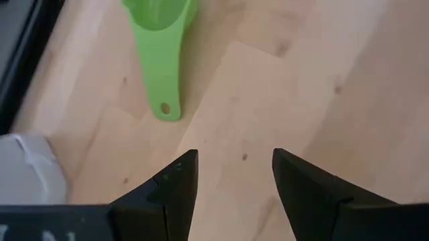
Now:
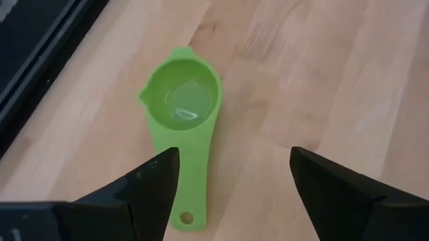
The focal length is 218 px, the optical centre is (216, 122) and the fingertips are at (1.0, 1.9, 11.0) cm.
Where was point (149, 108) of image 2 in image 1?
[132, 11]
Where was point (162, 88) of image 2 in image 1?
out of view
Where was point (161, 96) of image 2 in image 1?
[145, 0]
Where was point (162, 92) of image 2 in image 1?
out of view
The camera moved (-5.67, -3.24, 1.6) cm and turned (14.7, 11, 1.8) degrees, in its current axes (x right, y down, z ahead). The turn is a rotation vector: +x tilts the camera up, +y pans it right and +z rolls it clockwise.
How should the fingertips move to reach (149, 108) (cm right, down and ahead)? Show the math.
In image 1: (132, 11)
Lens distortion: small
Corrected for the turn = (132, 11) rotated by (-14.7, -11, -1.8) degrees = (87, 71)
Disparity in x = 87 - 149 = -62 px
Pixels from centre = 87 - 216 = -129 px
Depth = (focal length · move right - pixels from centre · move ahead) / disparity = (218 · (-5.67) - (-129) · 1.6) / (-62) = (-1236.06 - (-206.4)) / (-62) = -1029.66 / (-62) = 16.6 cm
Right of the camera = (x - centre x) · depth / focal length = (149 - 216) · 16.6 / 218 = -5.1 cm
Down from the camera = (y - centre y) · depth / focal length = (108 - 122) · 16.6 / 218 = -1.1 cm
Offset = (right, down, depth) - fingertips = (-5.1, -1.1, 16.6) - (1.0, 1.9, 11.0) = (-6.1, -3.0, 5.6) cm
Is that point where the fingertips would close? no
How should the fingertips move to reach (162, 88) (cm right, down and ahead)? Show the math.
In image 1: out of view, so can't triangulate
Depth by eye ≈ 16.9 cm
Right of the camera = (x - centre x) · depth / focal length = (162 - 216) · 16.9 / 218 = -4.2 cm
Down from the camera = (y - centre y) · depth / focal length = (88 - 122) · 16.9 / 218 = -2.6 cm
Offset = (right, down, depth) - fingertips = (-4.2, -2.6, 16.9) - (1.0, 1.9, 11.0) = (-5.2, -4.5, 5.9) cm
Is that point where the fingertips would close? no
